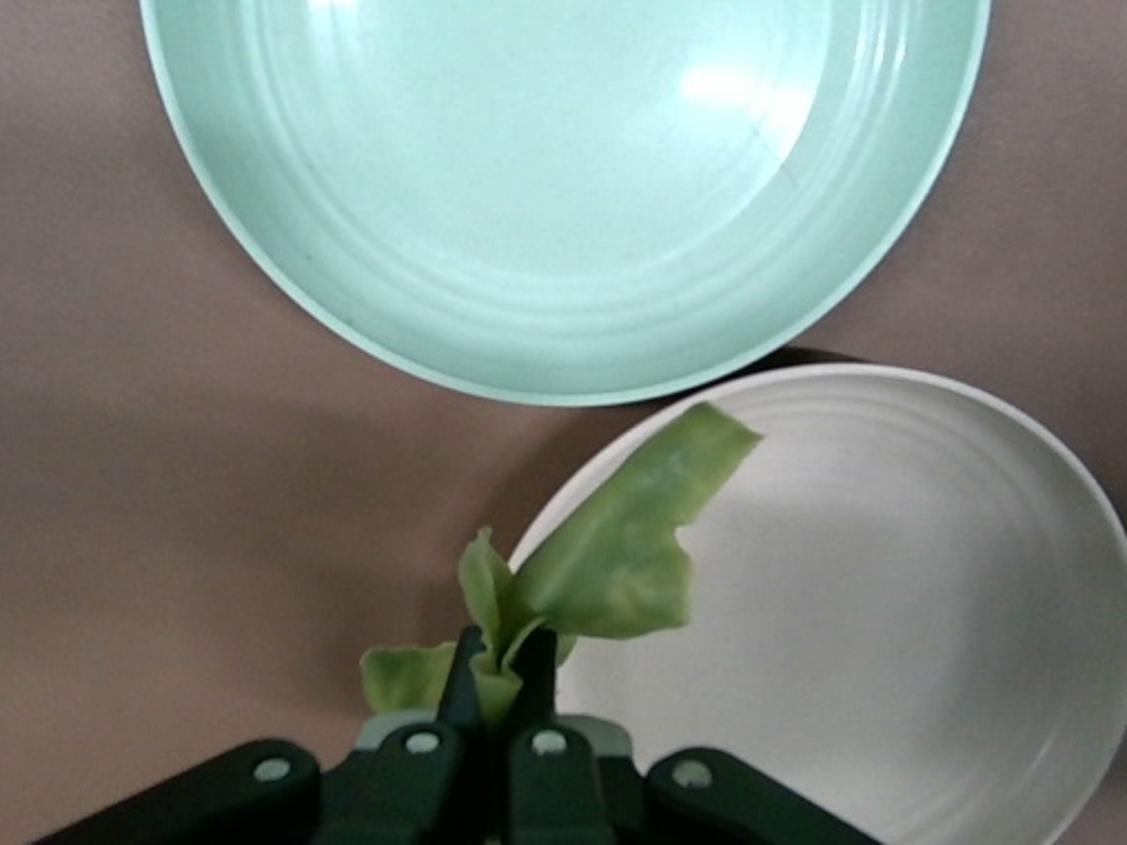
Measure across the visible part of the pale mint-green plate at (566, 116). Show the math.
Actual span ≈ 18.8 cm
Edge pixels: (171, 120), (959, 120)
Apparent span = 959 − 171 = 788 px
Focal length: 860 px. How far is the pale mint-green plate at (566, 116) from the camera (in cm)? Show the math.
Depth = focal length × actual span ÷ apparent span = 860 × 18.8 ÷ 788 = 20.5 cm
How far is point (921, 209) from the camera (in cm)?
24.3
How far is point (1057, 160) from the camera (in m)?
0.24
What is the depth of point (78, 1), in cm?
21.7
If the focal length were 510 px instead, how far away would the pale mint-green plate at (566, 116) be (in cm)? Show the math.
Depth = focal length × actual span ÷ apparent span = 510 × 18.8 ÷ 788 = 12.2 cm
